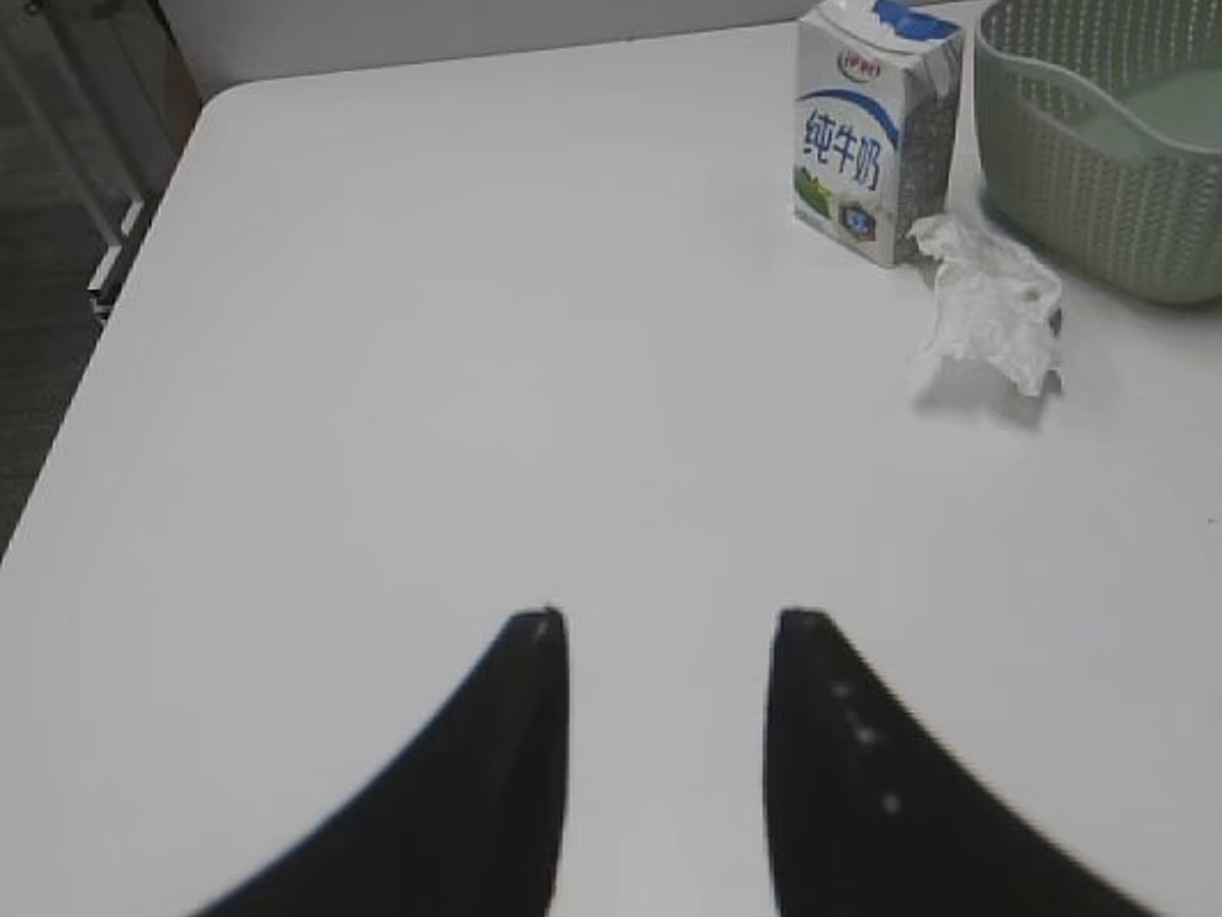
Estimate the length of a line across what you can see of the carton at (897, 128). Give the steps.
Physical span: about 7.1 cm
Opposite edges: (795, 119), (953, 133)
Apparent span = sqrt((953 - 795)^2 + (133 - 119)^2) = 159 px
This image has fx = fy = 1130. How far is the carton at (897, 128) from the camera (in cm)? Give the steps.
Distance = focal length * physical span / apparent span = 1130 * 7.1 / 159 = 50.5 cm
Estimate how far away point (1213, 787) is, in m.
0.354
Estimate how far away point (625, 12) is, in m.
0.686
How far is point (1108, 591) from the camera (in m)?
0.404
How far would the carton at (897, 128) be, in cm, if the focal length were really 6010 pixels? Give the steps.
Distance = focal length * physical span / apparent span = 6010 * 7.1 / 159 = 268.4 cm
